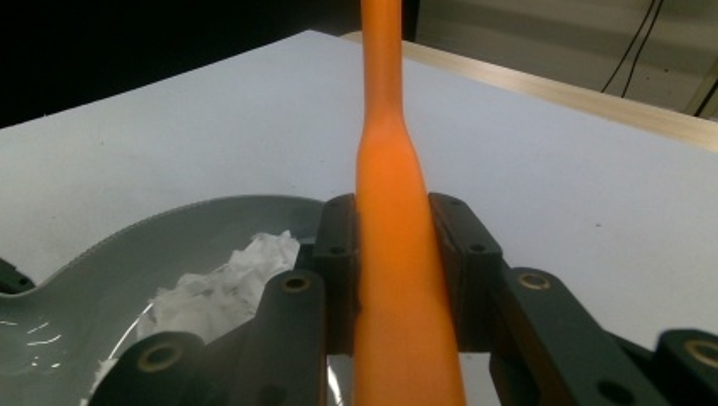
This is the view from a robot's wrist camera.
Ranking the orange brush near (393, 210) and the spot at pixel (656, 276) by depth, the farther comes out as the spot at pixel (656, 276).
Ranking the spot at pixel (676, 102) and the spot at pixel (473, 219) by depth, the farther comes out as the spot at pixel (676, 102).
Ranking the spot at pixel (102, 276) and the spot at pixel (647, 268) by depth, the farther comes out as the spot at pixel (647, 268).
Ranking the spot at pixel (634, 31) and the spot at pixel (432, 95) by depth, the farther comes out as the spot at pixel (634, 31).
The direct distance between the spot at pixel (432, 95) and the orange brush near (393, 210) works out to 28.1 cm.
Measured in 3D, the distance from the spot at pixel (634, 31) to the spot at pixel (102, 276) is 142.3 cm.
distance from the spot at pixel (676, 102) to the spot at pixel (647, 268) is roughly 127.8 cm
